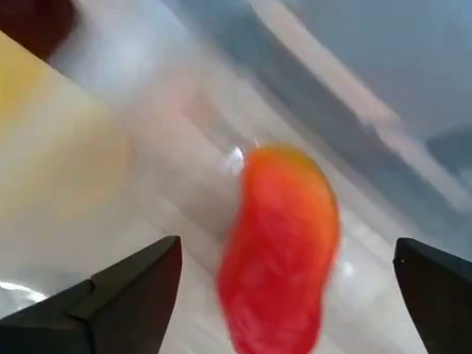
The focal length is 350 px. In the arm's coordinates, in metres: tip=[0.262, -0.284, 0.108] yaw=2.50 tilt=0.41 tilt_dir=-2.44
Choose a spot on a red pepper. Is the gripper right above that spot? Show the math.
Red pepper: at (279, 258)
Spot straight below the gripper: (261, 231)
Offset right in the image ≈ 0.009 m
Offset up in the image ≈ -0.014 m
Image right, in the arm's axes = (cos(yaw), sin(yaw)) = (cos(2.50), sin(2.50)) = (-0.801, 0.598)
Image up, in the arm's axes = (-sin(yaw), cos(yaw)) = (-0.598, -0.801)
Move = offset right × image right + offset up × image up = 0.009 × (-0.801, 0.598) + (-0.014) × (-0.598, -0.801) = (0.001, 0.017) m
New position = tip + move = (0.262, -0.284) + (0.001, 0.017) = (0.263, -0.267) m
Distance to move = √(0.001² + 0.017²) = 0.017 m
Lined up (within 0.02 m)? 0.017 < 0.02, so yes
